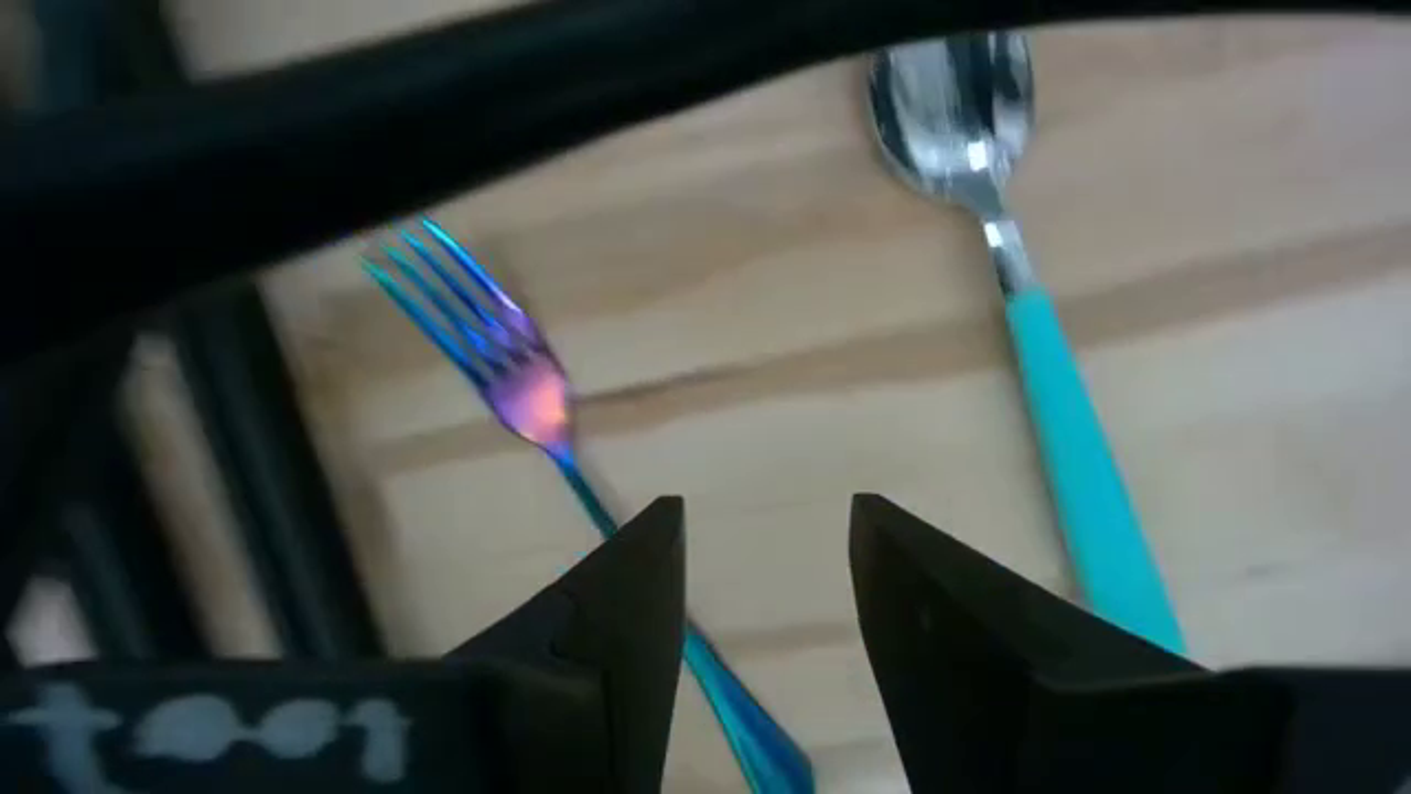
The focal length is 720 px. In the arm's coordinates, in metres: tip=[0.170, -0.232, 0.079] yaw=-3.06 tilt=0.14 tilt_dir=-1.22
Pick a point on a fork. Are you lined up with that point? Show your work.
Fork: pixel (497, 378)
Where the gripper would land: (760, 390)
Error right in the image ~ -0.079 m
Error up in the image ~ 0.004 m
Image right, in the arm's axes = (cos(yaw), sin(yaw)) = (cos(-3.06), sin(-3.06)) = (-0.997, -0.082)
Image up, in the arm's axes = (-sin(yaw), cos(yaw)) = (0.082, -0.997)
Move = error right * image right + error up * image up = -0.079 * (-0.997, -0.082) + 0.004 * (0.082, -0.997) = (0.079, 0.002) m
Goal = tip + move = (0.170, -0.232) + (0.079, 0.002) = (0.249, -0.230) m
Length of the move = sqrt(0.079**2 + 0.002**2) = 0.079 m
Lined up (within 0.02 m)? 0.079 >= 0.02, so no
